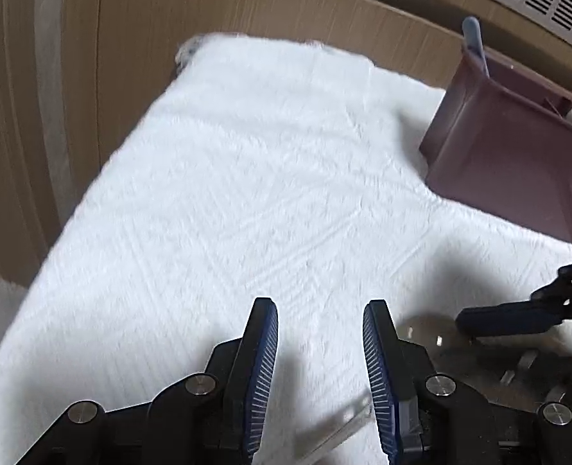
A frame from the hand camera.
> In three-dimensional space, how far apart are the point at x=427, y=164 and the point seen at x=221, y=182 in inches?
6.9 inches
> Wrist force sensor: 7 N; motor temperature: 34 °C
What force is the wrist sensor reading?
7 N
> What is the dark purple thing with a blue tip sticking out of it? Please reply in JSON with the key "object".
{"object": "container"}
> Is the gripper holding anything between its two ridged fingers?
No, nothing.
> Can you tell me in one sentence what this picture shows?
A black robotic gripper is over a surface covered with a textured white cloth or sheet, with a dark purple container holding something blue at the upper right and a blurry dark object at the lower right.
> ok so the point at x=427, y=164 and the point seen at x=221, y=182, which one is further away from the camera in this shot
the point at x=427, y=164
